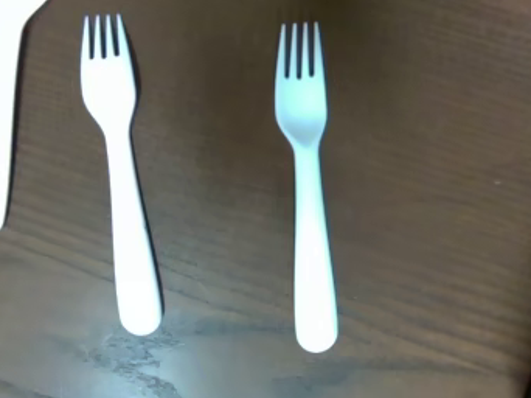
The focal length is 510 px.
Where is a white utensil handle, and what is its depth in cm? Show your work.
Location: (317, 322)
Endpoints: (307, 150), (318, 352)
Span in pixels = √((318 - 307)² + (352 - 150)²) = 202 px
True span ≈ 10.5 cm
Distance = focal length × true span / span in pixels = 510 × 10.5 / 202 = 26.5 cm
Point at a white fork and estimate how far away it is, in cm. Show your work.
Location: (300, 89)
Endpoints: (296, 23), (313, 351)
Span in pixels = √((313 - 296)² + (351 - 23)²) = 328 px
True span ≈ 16.6 cm
Distance = focal length × true span / span in pixels = 510 × 16.6 / 328 = 25.8 cm
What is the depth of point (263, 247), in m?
0.261
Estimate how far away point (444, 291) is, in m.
0.265
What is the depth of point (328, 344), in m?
0.267
